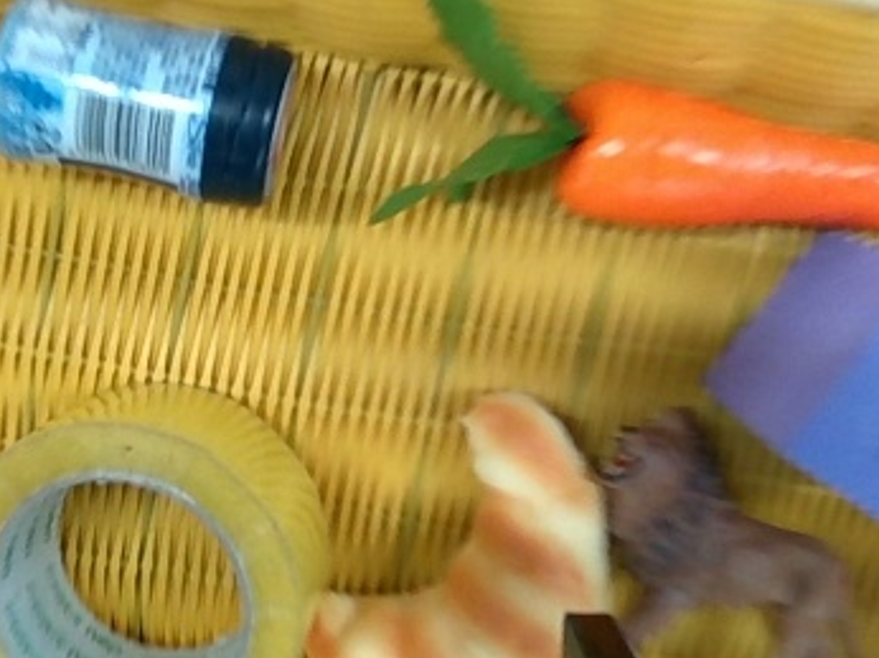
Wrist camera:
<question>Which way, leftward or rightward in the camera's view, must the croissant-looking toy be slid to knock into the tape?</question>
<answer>leftward</answer>
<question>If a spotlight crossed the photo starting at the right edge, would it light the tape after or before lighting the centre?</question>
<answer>after</answer>
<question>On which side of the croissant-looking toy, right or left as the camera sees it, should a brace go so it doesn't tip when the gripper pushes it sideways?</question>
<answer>right</answer>
